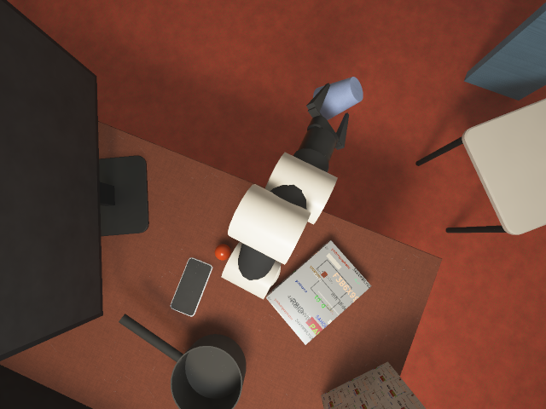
**If you measured from the camera, would the ball at (223, 251) or the monitor at (55, 188) be closer?**
the monitor

**Estimate the distance from the camera to pixel (331, 296). Report lengths in cm.**
79.0 centimeters

**Tell me the distance from the viewpoint to the book at (317, 291). Report lengths in cm.**
79.3 centimeters

**what is distance of the phone at (191, 286) to the camera
Report lengths in cm.**
83.2 centimeters

**What's the distance between the monitor at (55, 188) and the book at (317, 291)? Report lengths in cm.**
63.4 centimeters

